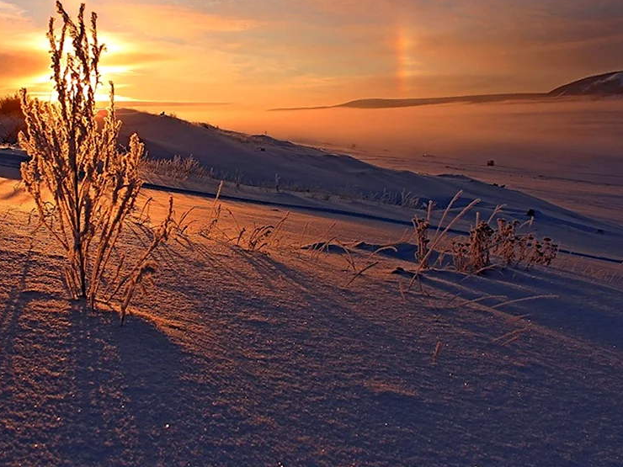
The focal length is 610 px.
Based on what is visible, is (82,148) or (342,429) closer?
(342,429)

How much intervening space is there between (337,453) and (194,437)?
1.05 feet

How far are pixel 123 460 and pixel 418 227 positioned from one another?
2.38m

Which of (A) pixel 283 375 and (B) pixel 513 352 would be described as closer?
(A) pixel 283 375

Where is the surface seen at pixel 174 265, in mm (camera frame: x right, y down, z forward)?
(-585, 137, 2625)

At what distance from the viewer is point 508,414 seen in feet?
5.31

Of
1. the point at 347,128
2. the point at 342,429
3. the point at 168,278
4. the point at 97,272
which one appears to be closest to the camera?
the point at 342,429

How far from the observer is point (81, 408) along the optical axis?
141 centimetres

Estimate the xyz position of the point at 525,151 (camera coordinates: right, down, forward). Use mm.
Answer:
(11946, -4598, 34015)

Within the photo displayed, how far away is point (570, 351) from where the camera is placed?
84.9 inches

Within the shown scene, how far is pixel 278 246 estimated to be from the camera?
11.6 ft

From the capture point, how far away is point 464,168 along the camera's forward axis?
23.3 metres

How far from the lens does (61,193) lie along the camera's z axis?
214 cm

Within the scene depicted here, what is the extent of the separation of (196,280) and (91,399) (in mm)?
1015

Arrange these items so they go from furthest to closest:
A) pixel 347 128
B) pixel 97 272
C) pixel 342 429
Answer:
pixel 347 128 > pixel 97 272 > pixel 342 429

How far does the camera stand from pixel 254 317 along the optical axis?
209 centimetres

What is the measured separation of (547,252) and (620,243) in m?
3.86

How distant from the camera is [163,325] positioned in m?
1.93

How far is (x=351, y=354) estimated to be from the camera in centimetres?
188

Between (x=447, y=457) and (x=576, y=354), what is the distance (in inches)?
37.9

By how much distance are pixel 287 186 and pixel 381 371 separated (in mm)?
7698

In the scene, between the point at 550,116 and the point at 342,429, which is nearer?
the point at 342,429

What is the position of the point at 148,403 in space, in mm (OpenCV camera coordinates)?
(-389, 406, 1464)
